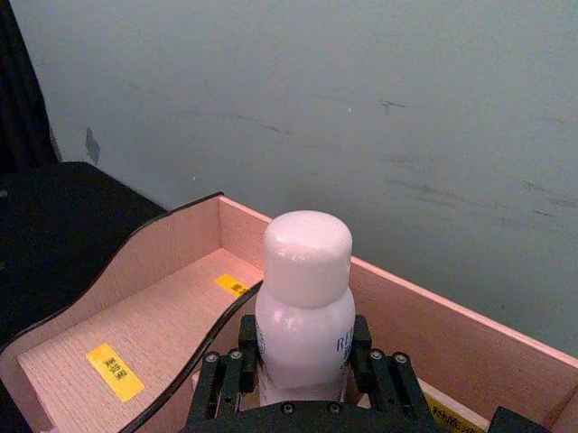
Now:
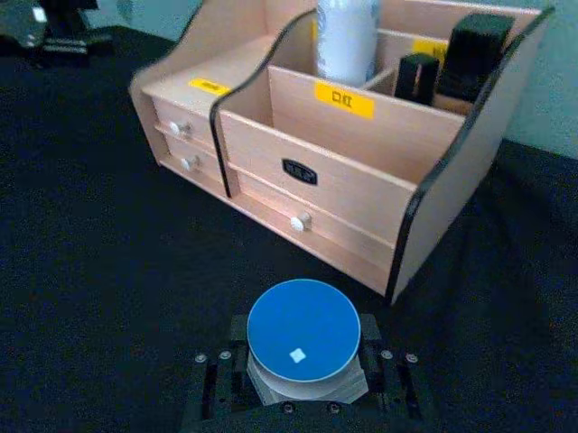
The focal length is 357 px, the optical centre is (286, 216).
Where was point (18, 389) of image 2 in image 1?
out of view
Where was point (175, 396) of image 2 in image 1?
out of view
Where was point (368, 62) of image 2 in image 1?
hidden
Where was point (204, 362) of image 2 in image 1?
on the gripper
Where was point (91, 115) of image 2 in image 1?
out of view
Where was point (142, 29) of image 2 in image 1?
[106, 170]
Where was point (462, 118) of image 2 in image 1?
out of view
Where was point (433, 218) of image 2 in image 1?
out of view
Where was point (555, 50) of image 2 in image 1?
out of view
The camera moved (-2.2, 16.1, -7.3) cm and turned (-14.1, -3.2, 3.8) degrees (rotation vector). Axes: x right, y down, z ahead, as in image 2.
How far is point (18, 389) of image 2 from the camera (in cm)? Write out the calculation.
Same point in image 1: out of view, so can't triangulate
Estimated depth ≈ 21.6 cm
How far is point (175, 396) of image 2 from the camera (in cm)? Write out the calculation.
Same point in image 1: out of view, so can't triangulate
Estimated depth ≈ 20.7 cm
